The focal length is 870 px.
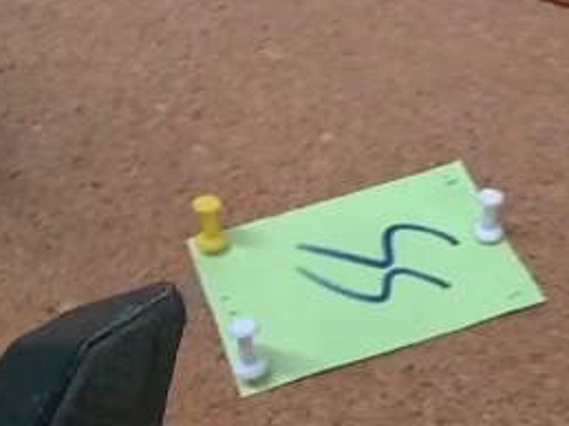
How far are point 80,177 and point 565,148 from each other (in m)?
0.135

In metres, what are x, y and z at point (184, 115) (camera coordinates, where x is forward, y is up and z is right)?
(0.265, 0.029, -0.029)

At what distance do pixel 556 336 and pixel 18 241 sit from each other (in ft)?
0.452

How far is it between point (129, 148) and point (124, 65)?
4.3 centimetres

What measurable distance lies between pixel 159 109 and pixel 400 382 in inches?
4.80

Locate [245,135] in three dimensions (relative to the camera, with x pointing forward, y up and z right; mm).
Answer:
(256, 22, -10)

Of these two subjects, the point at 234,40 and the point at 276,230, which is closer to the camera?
the point at 276,230

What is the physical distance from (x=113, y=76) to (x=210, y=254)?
8.9 centimetres

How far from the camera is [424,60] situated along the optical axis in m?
0.272

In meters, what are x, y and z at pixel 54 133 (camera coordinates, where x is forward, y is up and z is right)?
(0.266, 0.023, -0.066)

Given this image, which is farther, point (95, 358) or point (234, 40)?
point (234, 40)

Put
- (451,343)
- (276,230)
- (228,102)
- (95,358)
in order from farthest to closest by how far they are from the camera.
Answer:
1. (228,102)
2. (276,230)
3. (451,343)
4. (95,358)

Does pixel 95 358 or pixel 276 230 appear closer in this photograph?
pixel 95 358

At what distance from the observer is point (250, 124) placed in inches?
10.20

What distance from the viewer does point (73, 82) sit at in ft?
0.929

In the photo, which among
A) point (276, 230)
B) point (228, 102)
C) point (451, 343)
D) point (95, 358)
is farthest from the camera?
point (228, 102)

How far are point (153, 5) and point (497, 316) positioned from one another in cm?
17.6

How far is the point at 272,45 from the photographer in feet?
0.941

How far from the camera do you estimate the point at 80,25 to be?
12.09 inches

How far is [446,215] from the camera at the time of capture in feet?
0.732

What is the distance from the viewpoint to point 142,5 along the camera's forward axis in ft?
1.027

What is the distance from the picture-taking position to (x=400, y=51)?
0.277 metres

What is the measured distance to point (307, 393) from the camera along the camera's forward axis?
191mm
